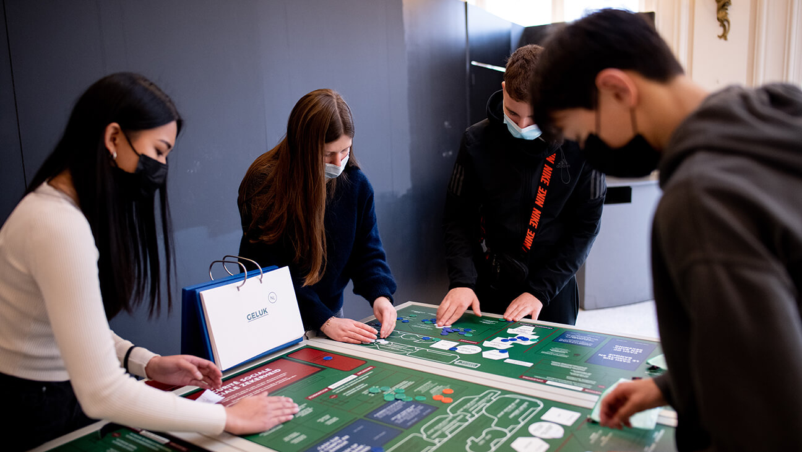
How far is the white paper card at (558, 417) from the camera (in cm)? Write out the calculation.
Edges: (540, 418), (580, 413)
Actual span ≈ 8.4 cm
Span in the image = √((580 - 540)² + (418 - 413)²) = 40 px
Focal length ≈ 530 px
Distance = focal length · actual span / span in the image = 530 · 8.4 / 40 = 111.3 cm
